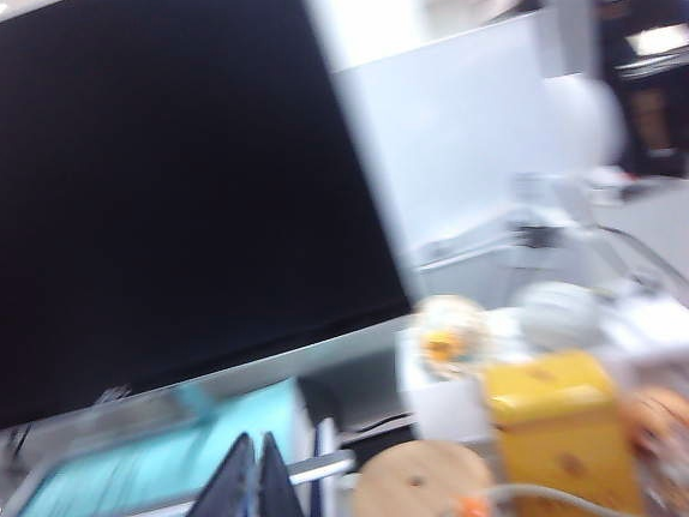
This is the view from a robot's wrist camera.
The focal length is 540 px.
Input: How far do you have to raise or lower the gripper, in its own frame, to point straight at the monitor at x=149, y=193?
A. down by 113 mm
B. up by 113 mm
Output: A. down by 113 mm
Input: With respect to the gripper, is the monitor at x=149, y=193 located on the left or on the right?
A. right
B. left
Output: B. left
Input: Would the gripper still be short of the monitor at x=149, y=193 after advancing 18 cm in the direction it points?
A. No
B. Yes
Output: B. Yes
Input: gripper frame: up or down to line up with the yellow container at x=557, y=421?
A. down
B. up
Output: A. down
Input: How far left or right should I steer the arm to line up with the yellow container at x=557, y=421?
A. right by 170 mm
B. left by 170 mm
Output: A. right by 170 mm
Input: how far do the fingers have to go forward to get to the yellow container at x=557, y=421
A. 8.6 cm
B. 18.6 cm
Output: B. 18.6 cm
